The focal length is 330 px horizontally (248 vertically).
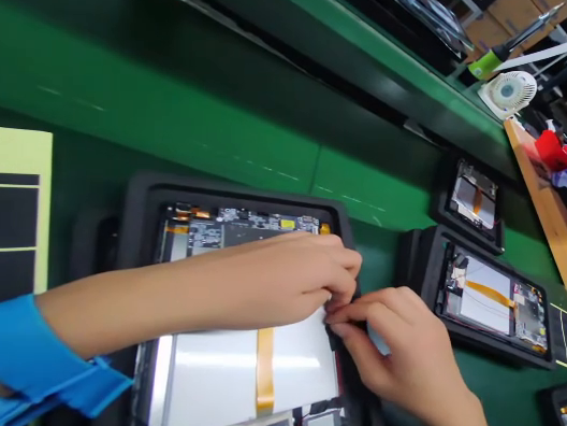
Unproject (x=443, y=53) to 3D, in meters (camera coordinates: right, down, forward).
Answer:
(0.394, -0.547, 0.811)

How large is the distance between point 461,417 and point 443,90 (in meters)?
0.90

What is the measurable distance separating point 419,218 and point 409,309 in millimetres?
244

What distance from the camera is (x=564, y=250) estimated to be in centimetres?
53.2

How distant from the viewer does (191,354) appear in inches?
8.48

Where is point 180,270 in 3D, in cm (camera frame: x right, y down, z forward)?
(-4.7, 3.8, 19.2)

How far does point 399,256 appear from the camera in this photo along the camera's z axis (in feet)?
1.20

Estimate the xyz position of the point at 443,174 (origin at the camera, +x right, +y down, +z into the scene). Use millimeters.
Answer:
(258, -89, 519)

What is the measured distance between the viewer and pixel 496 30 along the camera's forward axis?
2.31 meters

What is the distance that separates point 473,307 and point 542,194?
0.54 m

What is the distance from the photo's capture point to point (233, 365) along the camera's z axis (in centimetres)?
21.7

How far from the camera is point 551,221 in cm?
57.5

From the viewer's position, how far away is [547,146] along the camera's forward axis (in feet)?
2.63

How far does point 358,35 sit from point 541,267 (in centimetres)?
72.3

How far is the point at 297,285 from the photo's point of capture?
0.20 metres

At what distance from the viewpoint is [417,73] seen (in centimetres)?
75.0
